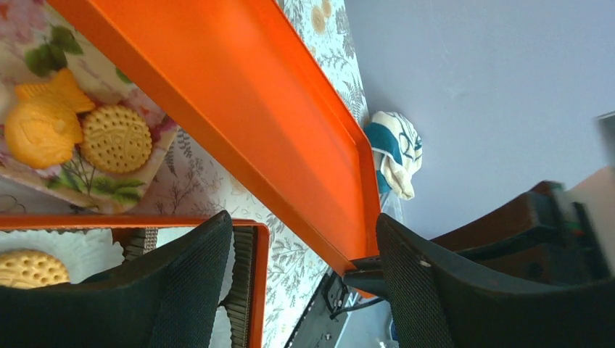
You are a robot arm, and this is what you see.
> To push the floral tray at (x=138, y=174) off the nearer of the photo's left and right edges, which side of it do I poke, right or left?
right
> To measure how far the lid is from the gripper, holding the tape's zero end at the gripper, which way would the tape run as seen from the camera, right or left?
left
